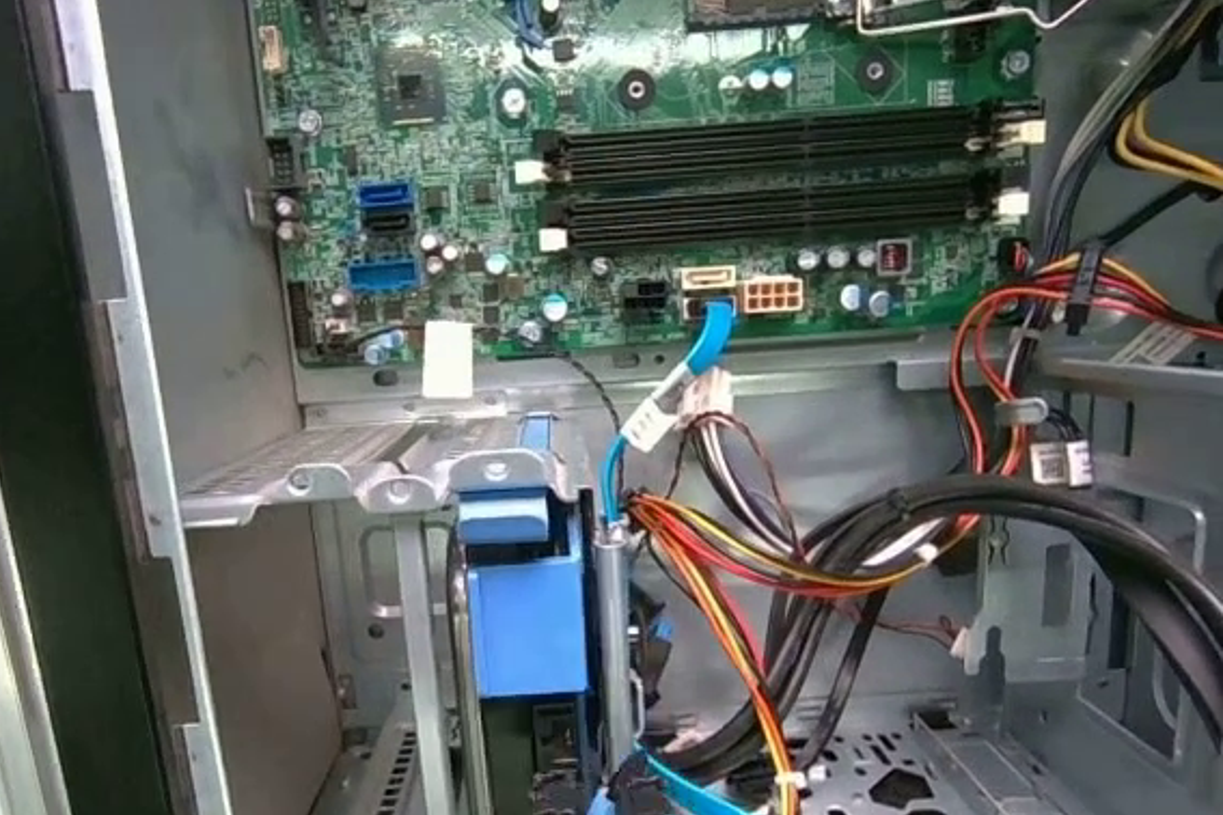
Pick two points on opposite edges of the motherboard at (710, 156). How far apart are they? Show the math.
Physical size: about 24.1 cm
Endpoints: (273, 173), (1029, 144)
Size in pixels = sqrt((1029 - 273)^2 + (173 - 144)^2) = 757 px
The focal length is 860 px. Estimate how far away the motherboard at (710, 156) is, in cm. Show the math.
Distance = focal length * physical size / size in pixels = 860 * 24.1 / 757 = 27.4 cm
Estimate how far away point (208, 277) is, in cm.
23.6
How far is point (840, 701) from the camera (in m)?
0.316
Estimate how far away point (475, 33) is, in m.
0.274
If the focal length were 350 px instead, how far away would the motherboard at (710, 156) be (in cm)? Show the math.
Distance = focal length * physical size / size in pixels = 350 * 24.1 / 757 = 11.1 cm
